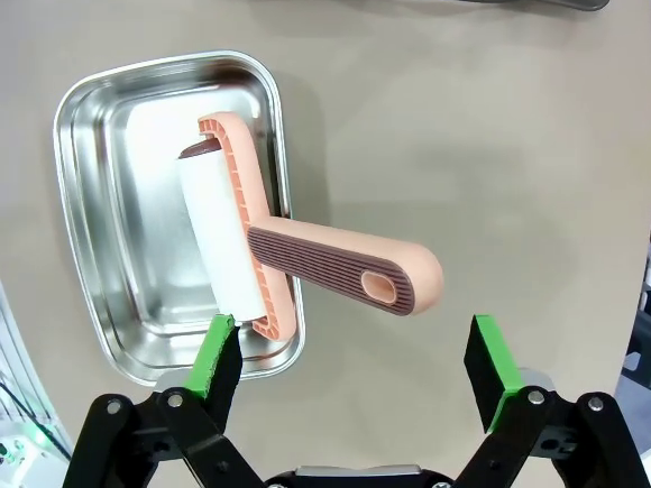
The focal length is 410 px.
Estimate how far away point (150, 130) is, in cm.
23.4
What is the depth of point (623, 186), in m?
0.321
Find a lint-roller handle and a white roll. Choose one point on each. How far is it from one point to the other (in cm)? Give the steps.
Lint-roller handle: pixel (393, 275), depth ≈ 13.0 cm
White roll: pixel (208, 191), depth ≈ 21.0 cm
Offset in the image plane ≈ 9.9 cm
Depth offset = 21.0 - 13.0 = 8.0 cm
Total distance = √(offset in the image plane² + depth offset²) = √(9.9² + 8.0²) = 12.7 cm
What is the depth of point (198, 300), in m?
0.268
